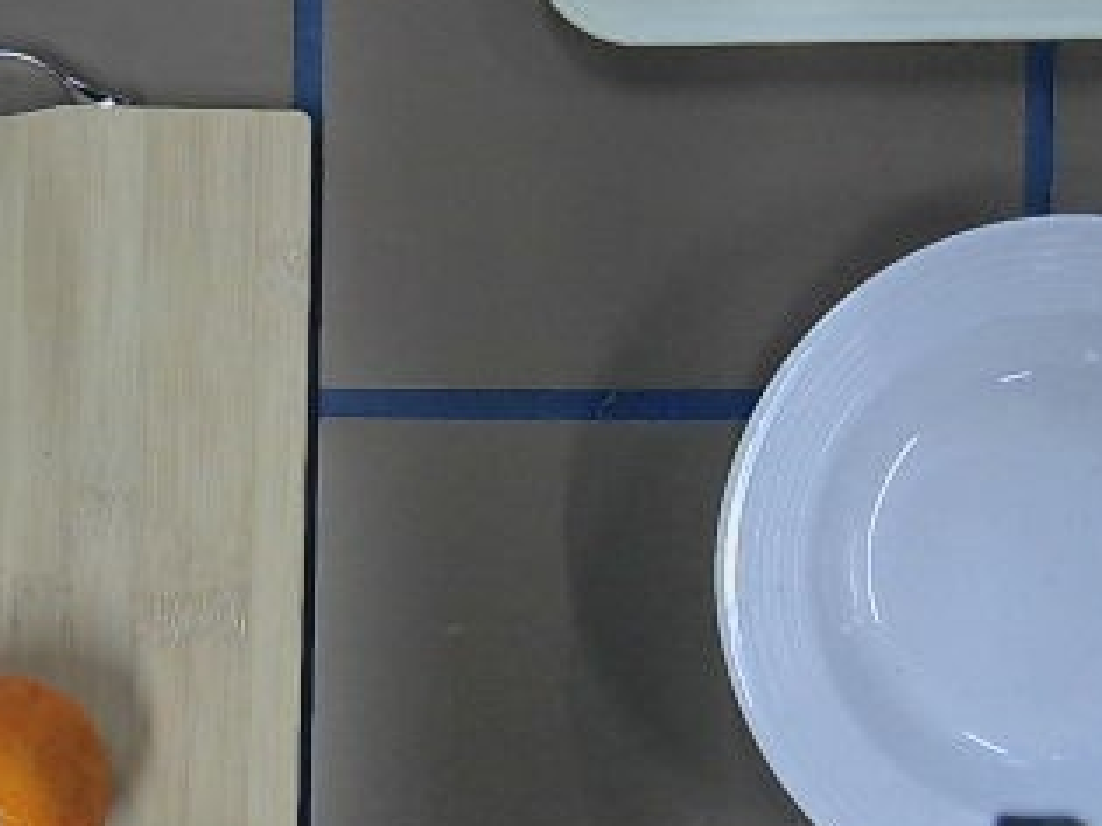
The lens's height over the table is 0.528 metres.
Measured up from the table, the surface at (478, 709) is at 0.000 metres.
